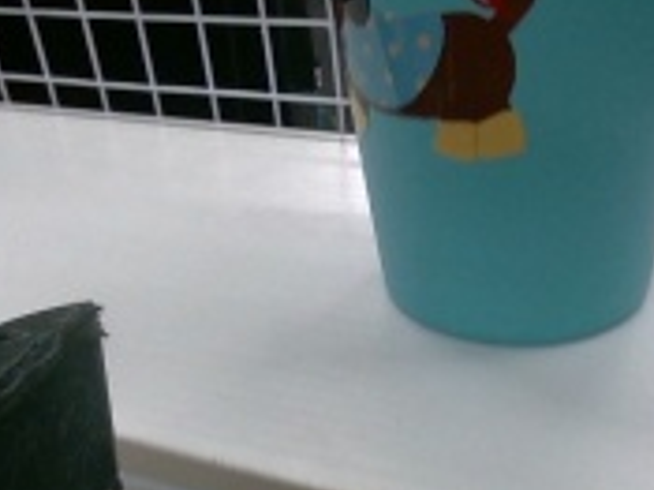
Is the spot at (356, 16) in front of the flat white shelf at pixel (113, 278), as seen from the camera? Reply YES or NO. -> YES.
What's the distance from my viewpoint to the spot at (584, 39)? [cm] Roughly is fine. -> Roughly 12 centimetres.
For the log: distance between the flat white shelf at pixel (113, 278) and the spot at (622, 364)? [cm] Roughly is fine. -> Roughly 12 centimetres.
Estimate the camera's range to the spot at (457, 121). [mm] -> Roughly 134 millimetres.
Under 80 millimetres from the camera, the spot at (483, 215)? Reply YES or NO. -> NO.
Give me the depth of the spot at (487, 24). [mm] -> Roughly 124 millimetres.
